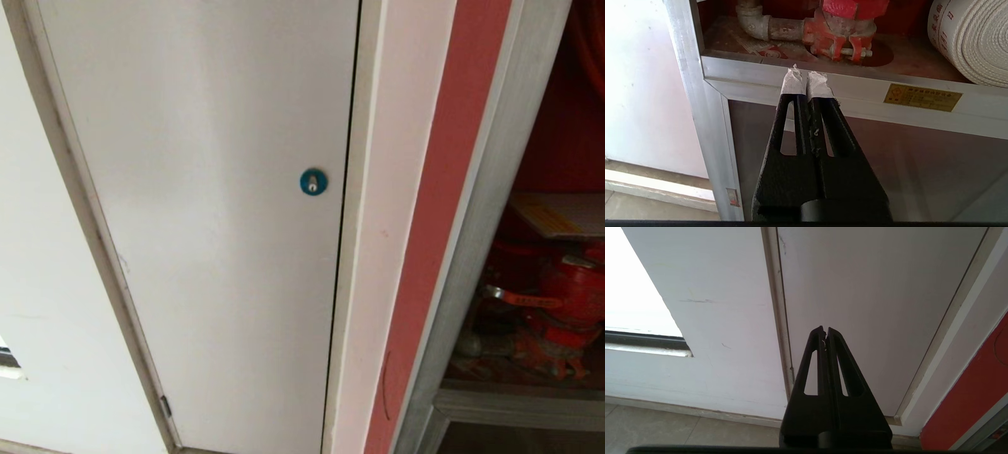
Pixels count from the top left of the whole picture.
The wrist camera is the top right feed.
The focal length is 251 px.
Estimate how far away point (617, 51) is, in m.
0.673
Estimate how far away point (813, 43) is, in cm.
38.2
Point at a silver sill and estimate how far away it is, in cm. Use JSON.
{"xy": [751, 72], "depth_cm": 35.7}
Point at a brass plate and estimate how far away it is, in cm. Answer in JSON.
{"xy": [922, 97], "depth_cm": 32.9}
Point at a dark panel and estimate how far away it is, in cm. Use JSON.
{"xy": [922, 165], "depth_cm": 41.4}
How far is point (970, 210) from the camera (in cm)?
46.9
